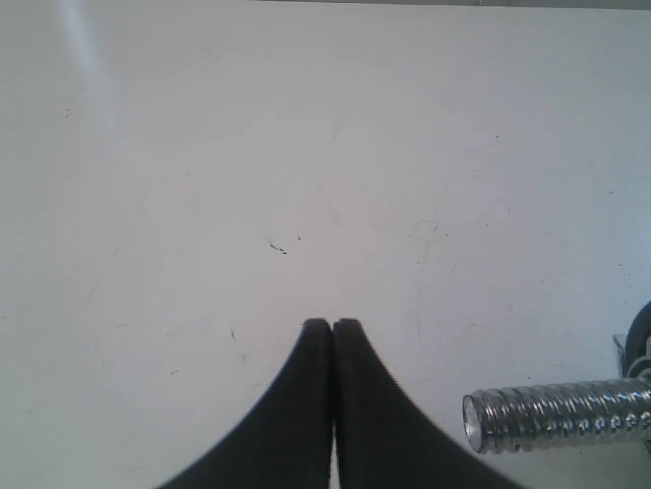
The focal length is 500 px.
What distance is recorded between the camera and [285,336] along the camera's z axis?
0.841ft

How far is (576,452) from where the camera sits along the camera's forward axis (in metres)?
0.214

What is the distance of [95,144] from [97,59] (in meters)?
0.175

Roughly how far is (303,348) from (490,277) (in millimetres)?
218

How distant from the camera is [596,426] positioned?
17.2cm

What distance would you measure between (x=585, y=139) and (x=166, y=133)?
34.5 cm

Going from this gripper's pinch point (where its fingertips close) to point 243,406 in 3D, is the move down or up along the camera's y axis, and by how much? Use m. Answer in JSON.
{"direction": "down", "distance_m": 0.051}

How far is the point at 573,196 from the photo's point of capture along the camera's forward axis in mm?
358

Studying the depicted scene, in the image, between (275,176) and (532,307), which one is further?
(275,176)

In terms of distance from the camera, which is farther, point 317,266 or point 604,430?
point 317,266

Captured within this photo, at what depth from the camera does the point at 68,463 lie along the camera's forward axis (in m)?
0.206

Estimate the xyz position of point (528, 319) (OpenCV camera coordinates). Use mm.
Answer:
(110, 52, 270)

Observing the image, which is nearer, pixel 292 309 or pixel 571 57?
pixel 292 309

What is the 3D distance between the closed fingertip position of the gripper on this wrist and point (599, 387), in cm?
12.1

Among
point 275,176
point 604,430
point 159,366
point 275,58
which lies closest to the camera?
point 604,430

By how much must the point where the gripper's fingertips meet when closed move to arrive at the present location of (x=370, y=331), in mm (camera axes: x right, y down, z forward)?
(23, 25, 141)

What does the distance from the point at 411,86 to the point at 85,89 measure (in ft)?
1.008

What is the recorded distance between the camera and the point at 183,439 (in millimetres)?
214

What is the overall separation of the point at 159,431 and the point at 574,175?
1.076 feet

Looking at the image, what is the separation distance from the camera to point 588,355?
0.253 m

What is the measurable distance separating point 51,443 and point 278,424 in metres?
0.186

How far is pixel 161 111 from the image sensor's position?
440mm

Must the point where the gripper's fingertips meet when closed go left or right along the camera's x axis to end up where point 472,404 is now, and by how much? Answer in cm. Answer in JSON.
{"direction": "right", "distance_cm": 5.1}

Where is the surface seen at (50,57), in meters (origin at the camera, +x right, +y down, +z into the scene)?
(-0.283, -0.170, 0.525)

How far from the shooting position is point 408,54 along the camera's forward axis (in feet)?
1.800

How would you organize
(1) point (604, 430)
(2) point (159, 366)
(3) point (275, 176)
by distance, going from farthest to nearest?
(3) point (275, 176)
(2) point (159, 366)
(1) point (604, 430)

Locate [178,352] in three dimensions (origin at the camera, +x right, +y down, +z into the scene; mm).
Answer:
(-71, 64, 248)
